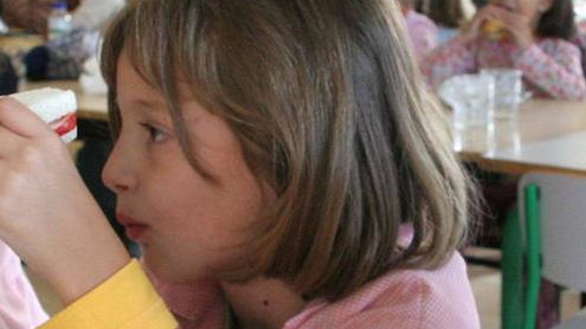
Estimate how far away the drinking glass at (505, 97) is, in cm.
424.6
